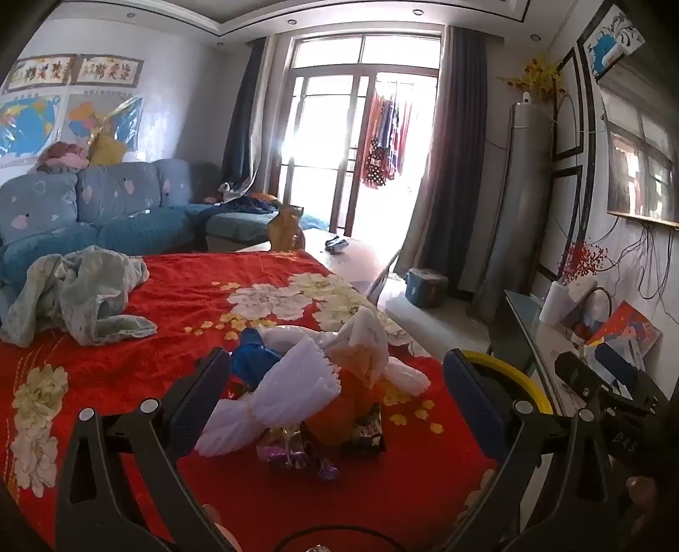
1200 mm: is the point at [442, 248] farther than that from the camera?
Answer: yes
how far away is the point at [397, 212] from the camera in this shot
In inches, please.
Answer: I'd say 111.6 in.
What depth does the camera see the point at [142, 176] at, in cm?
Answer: About 191.0 cm from the camera.
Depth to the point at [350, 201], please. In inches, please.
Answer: 102.1 in or so.
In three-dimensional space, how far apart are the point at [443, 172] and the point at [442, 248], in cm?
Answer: That's roughly 63.2 cm.
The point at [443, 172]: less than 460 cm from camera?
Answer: yes
